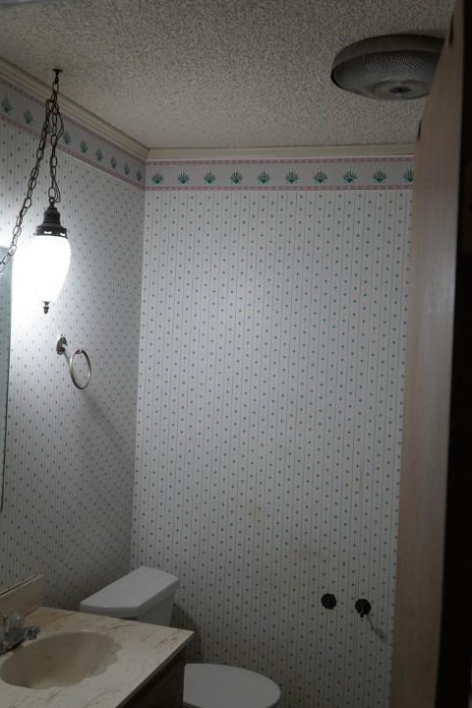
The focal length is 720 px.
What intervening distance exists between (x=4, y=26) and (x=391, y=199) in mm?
1556

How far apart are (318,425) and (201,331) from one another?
618 millimetres

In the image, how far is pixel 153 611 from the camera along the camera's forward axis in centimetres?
264

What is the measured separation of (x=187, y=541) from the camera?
3021 mm

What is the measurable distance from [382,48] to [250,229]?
1.19 metres

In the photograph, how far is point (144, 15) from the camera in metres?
1.70

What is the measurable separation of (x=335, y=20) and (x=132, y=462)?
6.47 feet

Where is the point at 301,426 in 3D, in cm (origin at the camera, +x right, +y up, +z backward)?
(26, -29, -288)

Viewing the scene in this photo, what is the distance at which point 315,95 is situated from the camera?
2.22 metres

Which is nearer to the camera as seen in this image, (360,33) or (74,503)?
(360,33)

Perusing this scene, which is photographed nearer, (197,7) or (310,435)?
(197,7)

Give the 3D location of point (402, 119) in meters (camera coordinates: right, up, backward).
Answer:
(0.56, 0.79, -2.41)

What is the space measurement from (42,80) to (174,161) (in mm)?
879

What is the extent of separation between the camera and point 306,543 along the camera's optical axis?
2.88m

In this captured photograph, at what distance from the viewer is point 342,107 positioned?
2322 millimetres

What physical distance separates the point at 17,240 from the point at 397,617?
1.56 meters

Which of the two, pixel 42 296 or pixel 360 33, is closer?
pixel 360 33

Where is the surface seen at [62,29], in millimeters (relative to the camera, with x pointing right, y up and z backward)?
(-436, 814, -1810)

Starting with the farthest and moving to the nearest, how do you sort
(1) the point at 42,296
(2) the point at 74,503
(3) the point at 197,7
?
(2) the point at 74,503, (1) the point at 42,296, (3) the point at 197,7

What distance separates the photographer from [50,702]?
176cm

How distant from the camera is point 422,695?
82 cm

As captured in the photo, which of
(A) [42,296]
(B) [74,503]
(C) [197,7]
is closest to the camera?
(C) [197,7]

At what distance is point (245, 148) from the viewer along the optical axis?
291 cm
